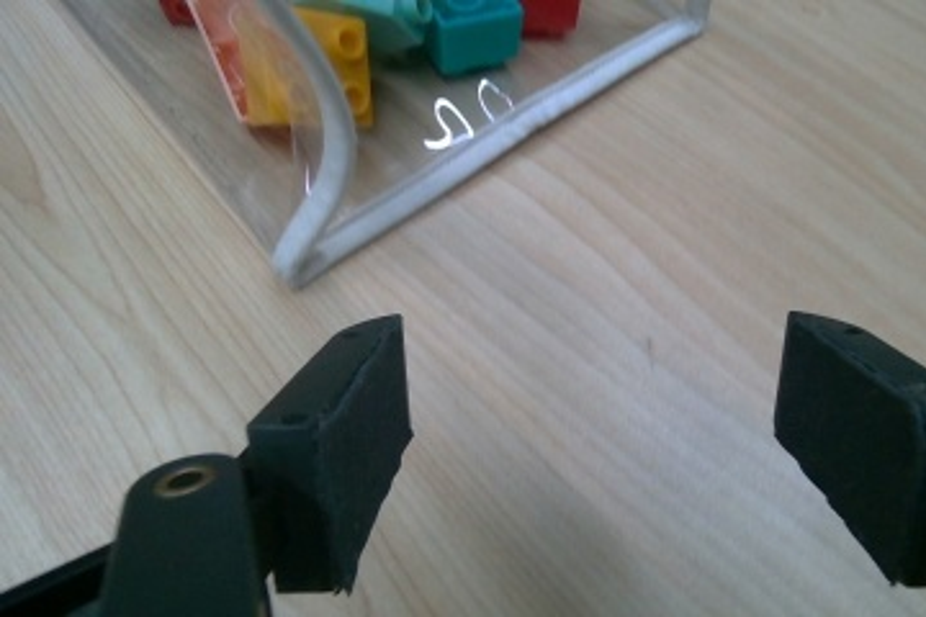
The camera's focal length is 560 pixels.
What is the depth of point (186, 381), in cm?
14.6
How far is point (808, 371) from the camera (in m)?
0.086
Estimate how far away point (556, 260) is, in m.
0.177
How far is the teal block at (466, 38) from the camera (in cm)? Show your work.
Real size ≈ 3.3 cm
Edges: (428, 38), (518, 38)
Size in pixels = 518 - 428 = 90 px
Distance from the camera = focal length * real size / size in pixels = 560 * 3.3 / 90 = 20.5 cm
